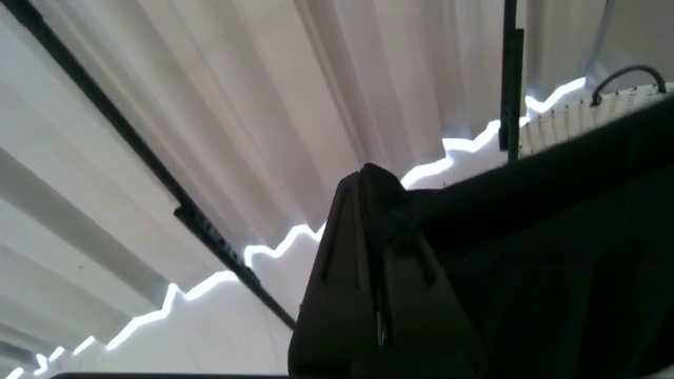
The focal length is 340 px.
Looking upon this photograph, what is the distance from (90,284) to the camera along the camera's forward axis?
1097 millimetres

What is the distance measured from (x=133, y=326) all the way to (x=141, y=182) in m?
0.691

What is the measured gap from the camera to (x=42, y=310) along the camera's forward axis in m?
1.109

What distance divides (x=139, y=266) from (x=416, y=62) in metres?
1.118

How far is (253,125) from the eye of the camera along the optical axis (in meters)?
1.031

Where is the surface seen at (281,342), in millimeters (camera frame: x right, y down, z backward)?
(-175, 515, -1149)

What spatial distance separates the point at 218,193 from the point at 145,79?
16.05 inches

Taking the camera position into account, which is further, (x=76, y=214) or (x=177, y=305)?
(x=177, y=305)

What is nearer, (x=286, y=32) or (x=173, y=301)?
(x=286, y=32)

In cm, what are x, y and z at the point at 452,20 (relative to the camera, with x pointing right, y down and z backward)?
(36.6, -52.2, -106.2)

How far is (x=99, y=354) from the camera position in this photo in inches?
50.11

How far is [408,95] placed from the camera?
45.24 inches

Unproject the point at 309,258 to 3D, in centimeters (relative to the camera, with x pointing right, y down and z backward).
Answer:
(-9.6, 26.8, -133.1)

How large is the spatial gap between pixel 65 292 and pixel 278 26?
3.473 feet

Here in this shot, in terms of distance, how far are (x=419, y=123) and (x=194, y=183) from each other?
79.0cm

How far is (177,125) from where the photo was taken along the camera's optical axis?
3.153 feet

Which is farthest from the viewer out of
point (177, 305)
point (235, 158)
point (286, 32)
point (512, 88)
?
point (177, 305)

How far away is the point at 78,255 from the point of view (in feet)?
3.329

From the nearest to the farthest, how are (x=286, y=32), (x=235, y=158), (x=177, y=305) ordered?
1. (x=286, y=32)
2. (x=235, y=158)
3. (x=177, y=305)

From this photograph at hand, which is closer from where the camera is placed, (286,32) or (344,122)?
(286,32)

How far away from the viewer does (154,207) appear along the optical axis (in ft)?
3.332

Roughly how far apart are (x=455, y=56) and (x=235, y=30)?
0.704 meters

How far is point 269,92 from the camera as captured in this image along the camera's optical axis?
98.9cm
